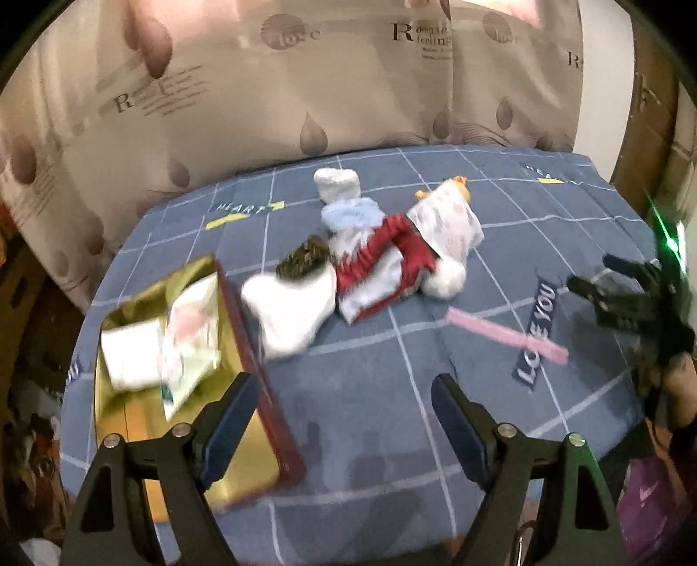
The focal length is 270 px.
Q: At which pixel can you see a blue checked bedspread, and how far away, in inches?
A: [392, 392], 7.8 inches
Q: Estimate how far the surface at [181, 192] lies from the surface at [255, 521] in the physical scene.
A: 23.5 inches.
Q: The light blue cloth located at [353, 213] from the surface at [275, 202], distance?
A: 6.4 inches.
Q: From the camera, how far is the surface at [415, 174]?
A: 15.9 inches.
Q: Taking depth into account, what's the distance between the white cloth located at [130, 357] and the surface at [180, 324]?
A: 3.3 inches.
